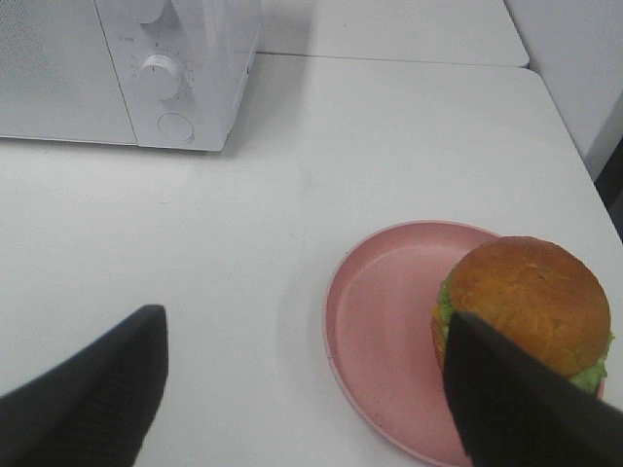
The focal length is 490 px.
Need to know the nearer one: the burger seen at (526, 291) or the shallow pink dish seen at (381, 311). -> the burger
Any idea how far the burger seen at (526, 291) is from the surface at (477, 91)? -> approx. 40.3 centimetres
Which is farther out, the surface at (153, 198) or the surface at (483, 409)? -> the surface at (153, 198)
What's the depth of the surface at (477, 413) in this frame? -> approx. 10.5 centimetres
The surface at (238, 301) nearer to the lens than the surface at (477, 91)? True or false? -> true
Is the surface at (236, 125) nearer the camera than the surface at (213, 39), or is it the reverse? -> the surface at (213, 39)
